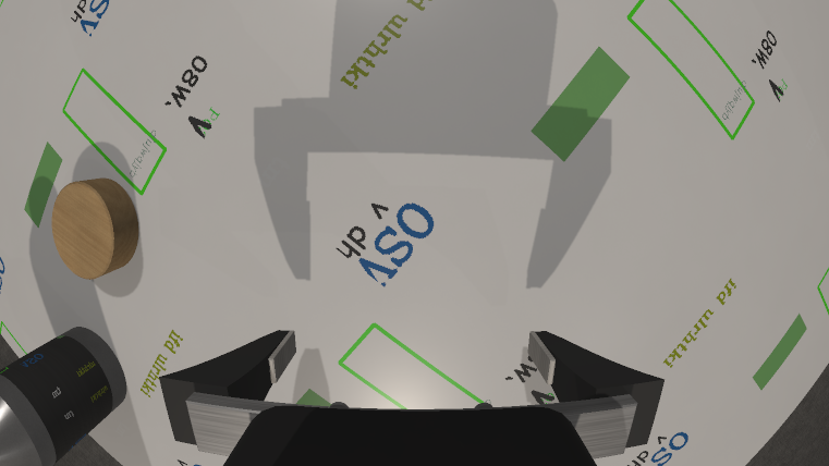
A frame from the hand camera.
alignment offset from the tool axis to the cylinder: 0.15 meters left and 0.05 meters up
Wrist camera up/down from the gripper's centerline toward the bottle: Down
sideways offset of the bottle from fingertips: 0.18 meters left
